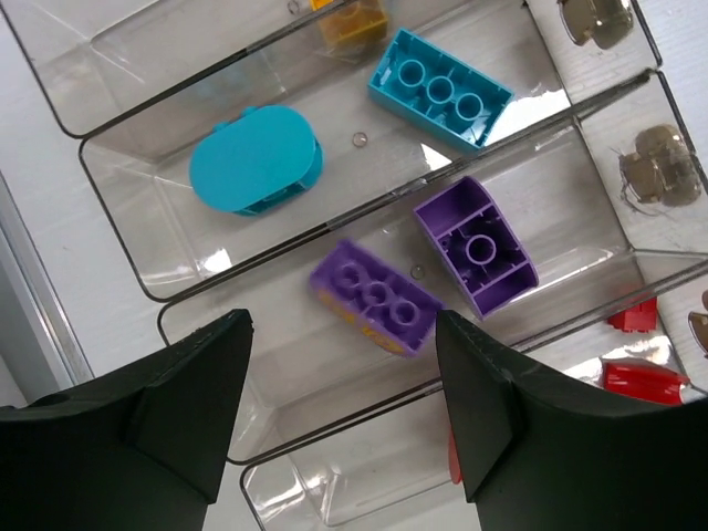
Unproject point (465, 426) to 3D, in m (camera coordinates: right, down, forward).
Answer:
(0.027, 0.038, 0.107)

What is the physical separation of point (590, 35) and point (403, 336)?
159 mm

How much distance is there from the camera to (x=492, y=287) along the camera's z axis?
0.646 feet

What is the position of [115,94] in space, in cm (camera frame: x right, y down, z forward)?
(-13.5, -9.9, 24.0)

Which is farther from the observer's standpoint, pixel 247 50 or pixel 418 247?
pixel 418 247

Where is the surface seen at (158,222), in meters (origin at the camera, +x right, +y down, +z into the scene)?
(-0.111, -0.027, 0.242)

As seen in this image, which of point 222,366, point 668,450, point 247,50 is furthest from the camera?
point 247,50

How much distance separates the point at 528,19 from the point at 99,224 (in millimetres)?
262

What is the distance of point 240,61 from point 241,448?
17.6cm

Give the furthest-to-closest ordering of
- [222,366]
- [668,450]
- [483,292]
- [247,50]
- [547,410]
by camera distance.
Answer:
[483,292] > [247,50] > [222,366] > [547,410] > [668,450]

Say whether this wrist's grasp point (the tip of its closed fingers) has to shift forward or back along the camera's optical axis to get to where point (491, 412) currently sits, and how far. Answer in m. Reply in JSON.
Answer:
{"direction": "back", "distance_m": 0.063}

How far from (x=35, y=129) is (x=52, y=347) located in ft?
0.416

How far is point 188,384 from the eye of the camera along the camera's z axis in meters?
0.096

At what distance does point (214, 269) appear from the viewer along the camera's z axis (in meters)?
0.245

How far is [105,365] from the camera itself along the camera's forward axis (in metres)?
0.254

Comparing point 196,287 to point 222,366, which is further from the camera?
point 196,287

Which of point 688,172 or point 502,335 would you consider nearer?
point 688,172

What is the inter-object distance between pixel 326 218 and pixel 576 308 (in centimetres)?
14.5

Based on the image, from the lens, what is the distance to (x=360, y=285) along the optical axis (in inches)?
8.40

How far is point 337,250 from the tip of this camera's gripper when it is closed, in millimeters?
80

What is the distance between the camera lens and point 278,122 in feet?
0.663

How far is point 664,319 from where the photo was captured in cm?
23.3

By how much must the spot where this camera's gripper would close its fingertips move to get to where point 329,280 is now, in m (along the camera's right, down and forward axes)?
(-0.008, -0.012, 0.072)

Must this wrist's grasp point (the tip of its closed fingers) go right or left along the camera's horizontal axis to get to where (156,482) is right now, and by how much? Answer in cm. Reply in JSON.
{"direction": "left", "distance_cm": 3.2}

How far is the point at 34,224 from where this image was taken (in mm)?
250

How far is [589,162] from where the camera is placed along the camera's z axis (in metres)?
0.229

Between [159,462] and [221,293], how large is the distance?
0.170 metres
